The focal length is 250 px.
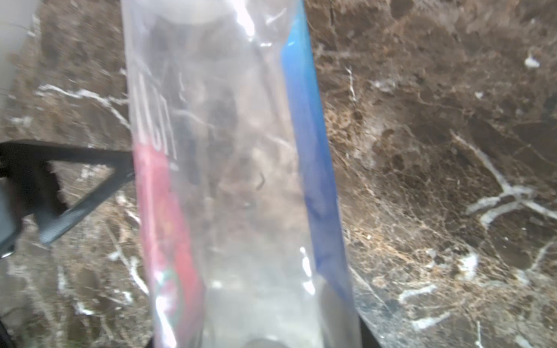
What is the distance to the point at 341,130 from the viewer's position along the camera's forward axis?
0.195 metres

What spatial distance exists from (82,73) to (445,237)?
40.8 centimetres

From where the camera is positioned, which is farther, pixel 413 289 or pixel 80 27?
pixel 80 27

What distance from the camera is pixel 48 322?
0.298 m

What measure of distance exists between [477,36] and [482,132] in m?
0.060

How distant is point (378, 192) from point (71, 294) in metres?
0.343

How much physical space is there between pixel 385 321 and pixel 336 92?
15.4 centimetres

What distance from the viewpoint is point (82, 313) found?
27.9 centimetres

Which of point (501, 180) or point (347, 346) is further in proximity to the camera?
point (501, 180)

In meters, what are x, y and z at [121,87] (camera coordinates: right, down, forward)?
(-0.179, -0.093, 0.274)

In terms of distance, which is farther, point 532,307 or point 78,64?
point 78,64

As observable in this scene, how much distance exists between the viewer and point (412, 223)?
17.8 cm

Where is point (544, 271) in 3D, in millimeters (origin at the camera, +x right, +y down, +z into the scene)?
(149, 51, 158)

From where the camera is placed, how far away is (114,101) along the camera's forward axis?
27.7cm

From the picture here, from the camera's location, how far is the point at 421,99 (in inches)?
7.01

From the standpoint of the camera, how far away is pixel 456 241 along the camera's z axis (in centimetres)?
17.1

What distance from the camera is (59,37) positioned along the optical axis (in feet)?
1.044
